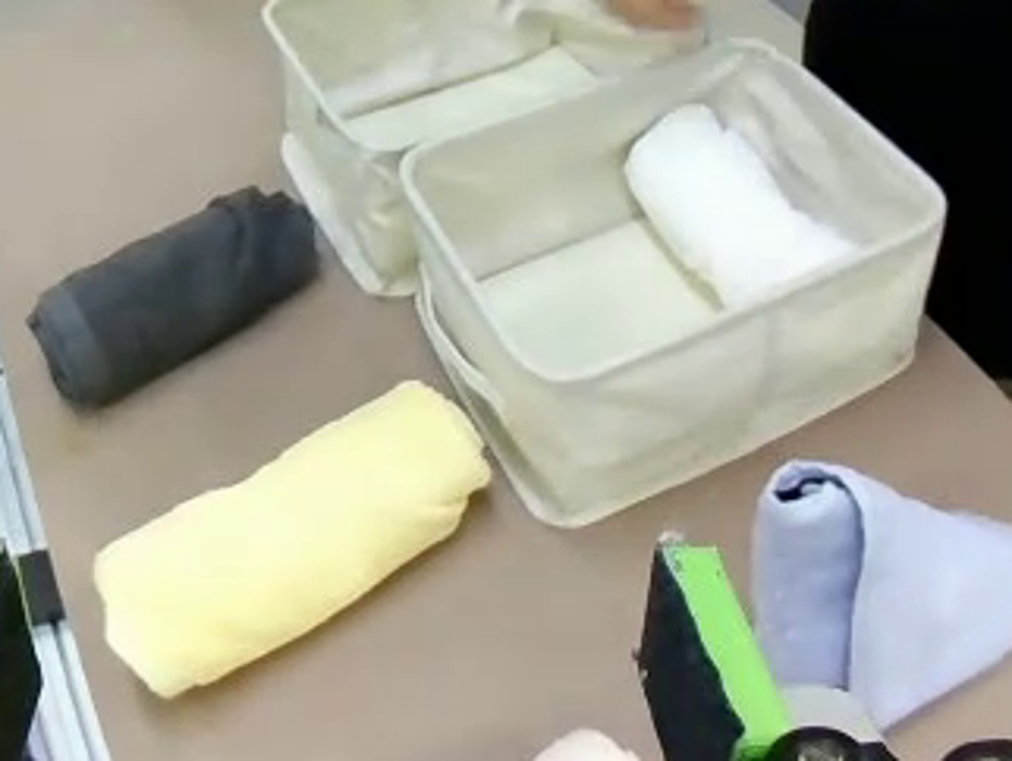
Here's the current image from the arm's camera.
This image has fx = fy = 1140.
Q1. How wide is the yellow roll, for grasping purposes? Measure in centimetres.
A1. Approx. 8.9cm

